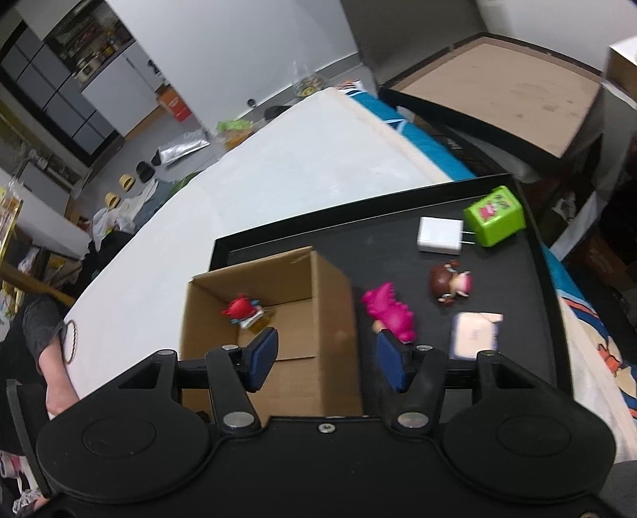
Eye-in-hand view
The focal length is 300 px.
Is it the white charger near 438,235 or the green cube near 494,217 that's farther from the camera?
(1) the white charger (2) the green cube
(1) the white charger
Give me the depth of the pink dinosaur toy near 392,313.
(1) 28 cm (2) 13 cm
(1) 28 cm
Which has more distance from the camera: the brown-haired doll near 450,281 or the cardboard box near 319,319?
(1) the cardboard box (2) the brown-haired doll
(2) the brown-haired doll
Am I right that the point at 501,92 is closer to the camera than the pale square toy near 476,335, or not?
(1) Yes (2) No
(2) No
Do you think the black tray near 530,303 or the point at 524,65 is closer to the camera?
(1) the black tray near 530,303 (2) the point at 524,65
(1) the black tray near 530,303
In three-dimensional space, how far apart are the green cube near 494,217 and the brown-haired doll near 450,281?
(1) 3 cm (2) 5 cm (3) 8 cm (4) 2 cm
(3) 8 cm
